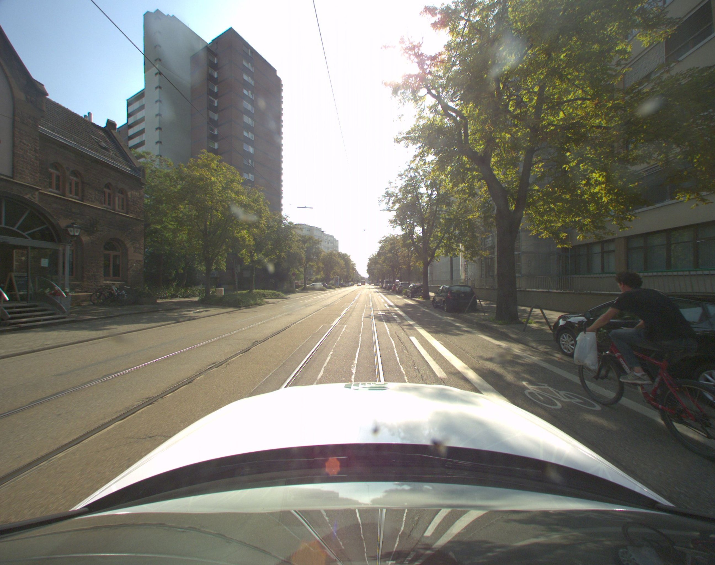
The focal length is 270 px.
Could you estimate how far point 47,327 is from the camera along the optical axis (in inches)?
355

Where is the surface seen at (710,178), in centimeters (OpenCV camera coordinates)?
(904, -264, 695)

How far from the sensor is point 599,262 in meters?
21.6

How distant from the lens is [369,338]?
740cm

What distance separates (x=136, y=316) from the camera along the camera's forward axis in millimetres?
12368

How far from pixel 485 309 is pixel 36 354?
54.6 ft

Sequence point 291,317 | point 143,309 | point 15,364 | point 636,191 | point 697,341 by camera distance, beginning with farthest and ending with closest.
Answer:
point 143,309, point 291,317, point 636,191, point 15,364, point 697,341

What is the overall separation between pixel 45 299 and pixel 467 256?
26.0 m

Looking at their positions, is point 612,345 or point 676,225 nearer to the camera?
point 612,345

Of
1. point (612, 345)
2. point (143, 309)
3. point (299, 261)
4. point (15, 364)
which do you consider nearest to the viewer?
point (612, 345)

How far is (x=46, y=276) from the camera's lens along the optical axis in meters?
12.4

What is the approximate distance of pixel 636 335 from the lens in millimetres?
2861

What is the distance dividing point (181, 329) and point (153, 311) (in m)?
5.72

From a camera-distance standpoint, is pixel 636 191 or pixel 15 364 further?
pixel 636 191

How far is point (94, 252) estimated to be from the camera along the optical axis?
14.4 m

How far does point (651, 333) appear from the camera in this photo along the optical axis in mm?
2746

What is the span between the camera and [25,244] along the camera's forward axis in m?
9.67

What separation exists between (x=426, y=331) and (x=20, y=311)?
44.4 ft

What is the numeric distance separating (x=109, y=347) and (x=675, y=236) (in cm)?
2747

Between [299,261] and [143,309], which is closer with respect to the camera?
[143,309]

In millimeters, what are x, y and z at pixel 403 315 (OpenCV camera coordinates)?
(1963, 1619, 12654)

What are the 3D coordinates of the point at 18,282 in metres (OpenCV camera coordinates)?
(-12.93, 0.06, 10.06)

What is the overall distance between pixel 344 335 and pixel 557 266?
77.3 ft
